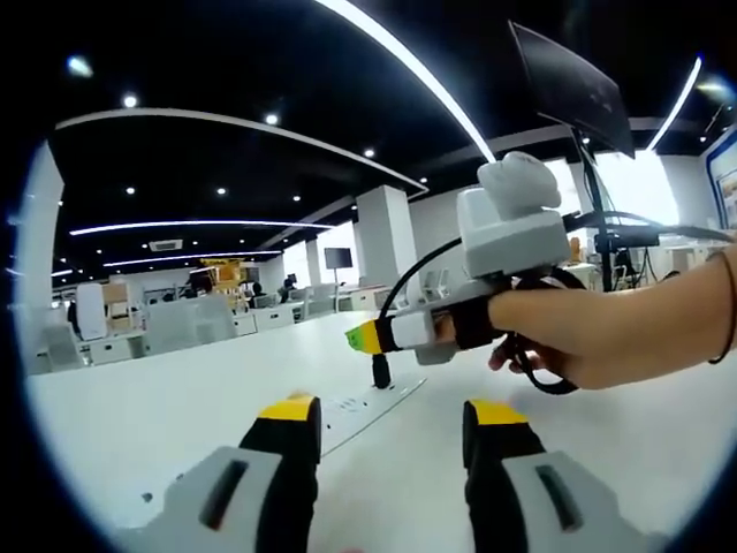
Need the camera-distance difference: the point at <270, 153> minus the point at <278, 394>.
256.0 centimeters
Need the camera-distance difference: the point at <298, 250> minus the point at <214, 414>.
557.7 centimeters
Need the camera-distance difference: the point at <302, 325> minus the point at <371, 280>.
-366.3 centimeters
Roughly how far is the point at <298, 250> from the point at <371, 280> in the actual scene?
245.7 centimeters
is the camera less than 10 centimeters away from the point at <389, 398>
No
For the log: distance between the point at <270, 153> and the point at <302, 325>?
314.7 centimeters
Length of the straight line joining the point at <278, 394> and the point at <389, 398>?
12.6 centimeters
